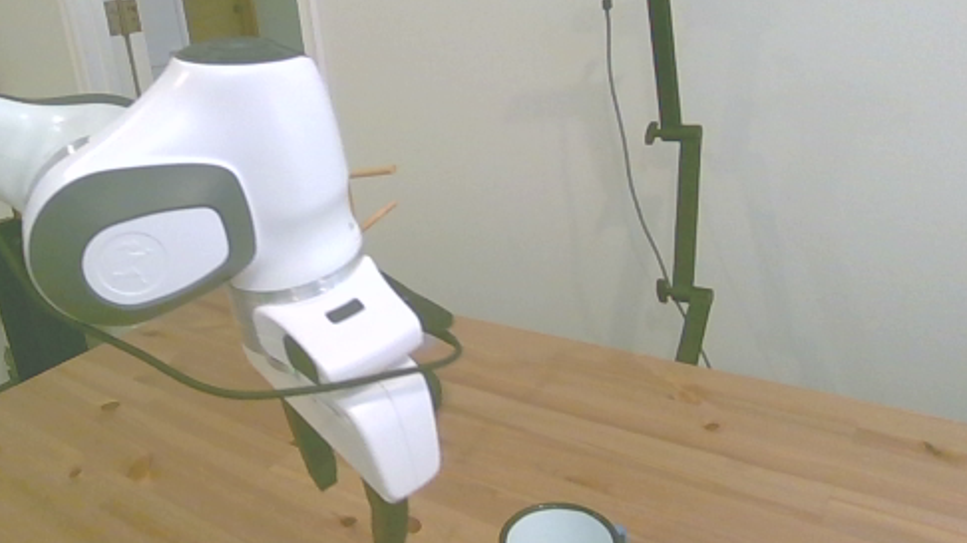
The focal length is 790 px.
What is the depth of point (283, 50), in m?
0.421
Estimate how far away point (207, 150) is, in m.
0.402
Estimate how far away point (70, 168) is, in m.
0.393
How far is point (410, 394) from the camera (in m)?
0.436
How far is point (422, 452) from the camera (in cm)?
44.4
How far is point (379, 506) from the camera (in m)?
0.496
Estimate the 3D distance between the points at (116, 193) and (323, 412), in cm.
19.8
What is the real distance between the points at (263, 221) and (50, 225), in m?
0.106
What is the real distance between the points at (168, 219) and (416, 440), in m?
0.185
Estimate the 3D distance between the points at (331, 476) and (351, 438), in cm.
15.7
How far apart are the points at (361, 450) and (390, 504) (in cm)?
7.2
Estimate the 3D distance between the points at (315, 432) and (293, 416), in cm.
2.1
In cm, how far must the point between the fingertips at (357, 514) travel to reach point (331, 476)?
4.0
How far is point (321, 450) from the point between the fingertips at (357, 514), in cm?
5.1
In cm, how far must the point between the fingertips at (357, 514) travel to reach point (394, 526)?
6.0
